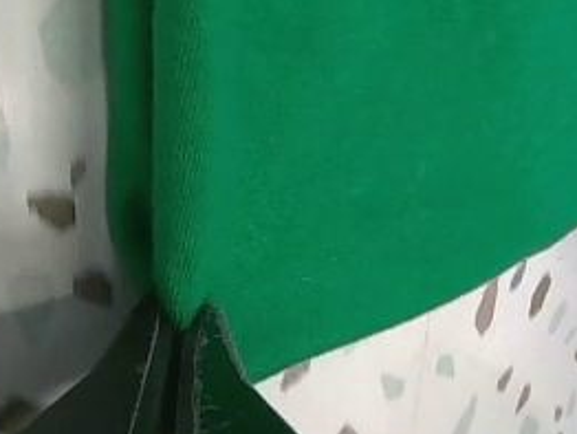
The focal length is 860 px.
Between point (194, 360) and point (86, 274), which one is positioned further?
point (86, 274)

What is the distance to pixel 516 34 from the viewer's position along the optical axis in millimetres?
199

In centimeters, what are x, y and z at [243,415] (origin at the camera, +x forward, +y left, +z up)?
(9.6, 0.5, -2.2)

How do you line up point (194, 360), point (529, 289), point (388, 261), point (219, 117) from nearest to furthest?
point (194, 360) → point (219, 117) → point (388, 261) → point (529, 289)

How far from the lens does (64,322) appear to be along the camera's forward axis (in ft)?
0.464

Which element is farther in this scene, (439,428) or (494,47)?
(439,428)

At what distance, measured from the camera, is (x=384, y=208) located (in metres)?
0.181

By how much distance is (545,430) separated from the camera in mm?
346

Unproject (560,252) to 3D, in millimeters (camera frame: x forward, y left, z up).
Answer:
(302, -93, -12)

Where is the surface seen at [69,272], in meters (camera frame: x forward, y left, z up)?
(0.139, 0.036, -0.009)

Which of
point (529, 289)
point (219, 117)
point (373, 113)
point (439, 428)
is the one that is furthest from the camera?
point (529, 289)

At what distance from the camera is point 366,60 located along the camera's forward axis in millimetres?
162

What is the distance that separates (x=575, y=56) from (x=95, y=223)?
0.471 feet

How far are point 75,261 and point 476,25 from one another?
0.331 feet

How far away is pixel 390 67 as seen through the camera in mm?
168

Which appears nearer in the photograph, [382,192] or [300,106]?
[300,106]

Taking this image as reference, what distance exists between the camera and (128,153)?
137 mm

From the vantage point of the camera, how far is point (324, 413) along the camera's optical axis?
0.704ft

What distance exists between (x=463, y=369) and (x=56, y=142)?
0.176 m

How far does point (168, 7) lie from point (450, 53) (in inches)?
2.99

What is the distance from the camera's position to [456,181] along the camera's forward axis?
0.201 meters

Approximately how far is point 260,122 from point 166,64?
2.3cm

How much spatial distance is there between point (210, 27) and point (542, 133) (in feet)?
0.401
